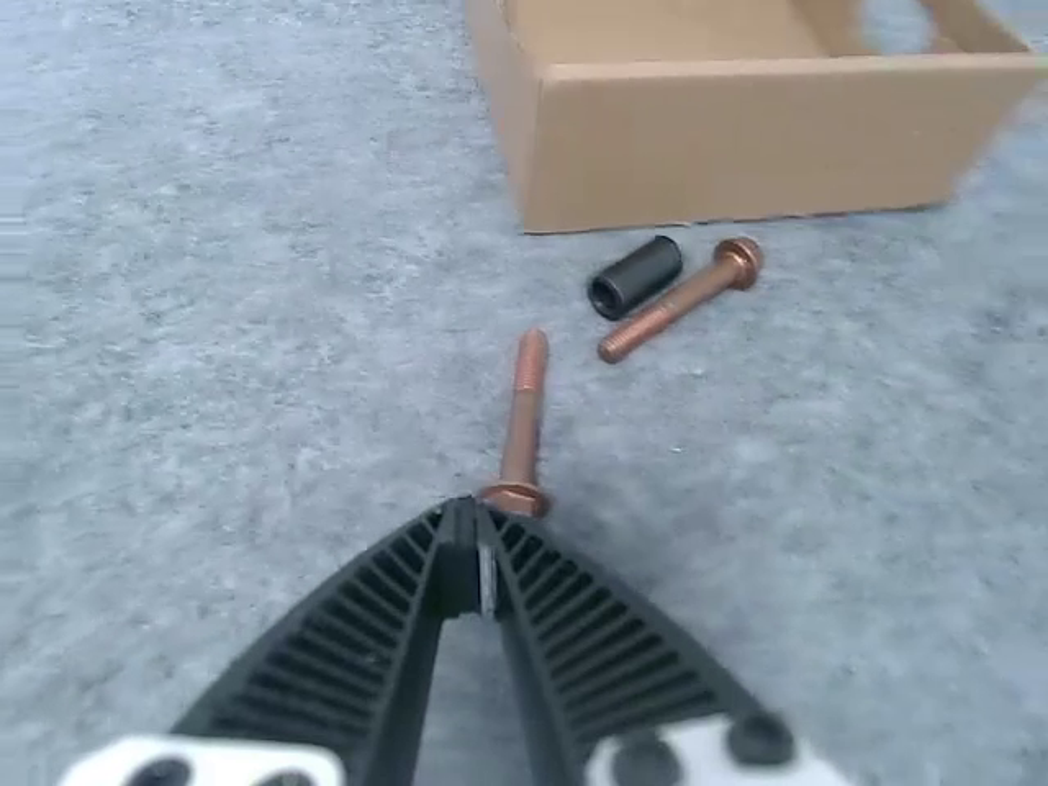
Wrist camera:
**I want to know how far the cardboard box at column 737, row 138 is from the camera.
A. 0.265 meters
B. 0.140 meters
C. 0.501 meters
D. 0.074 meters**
A

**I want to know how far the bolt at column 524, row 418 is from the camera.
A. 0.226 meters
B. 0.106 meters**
A

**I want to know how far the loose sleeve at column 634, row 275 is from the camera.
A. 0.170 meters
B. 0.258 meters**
B

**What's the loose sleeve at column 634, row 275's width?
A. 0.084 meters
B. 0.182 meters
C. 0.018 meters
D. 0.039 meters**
C

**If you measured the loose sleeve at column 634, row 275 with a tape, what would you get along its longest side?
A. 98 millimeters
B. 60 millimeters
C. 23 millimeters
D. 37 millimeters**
D

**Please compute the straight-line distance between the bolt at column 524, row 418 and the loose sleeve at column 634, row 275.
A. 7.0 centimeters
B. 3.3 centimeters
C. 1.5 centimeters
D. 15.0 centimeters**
A

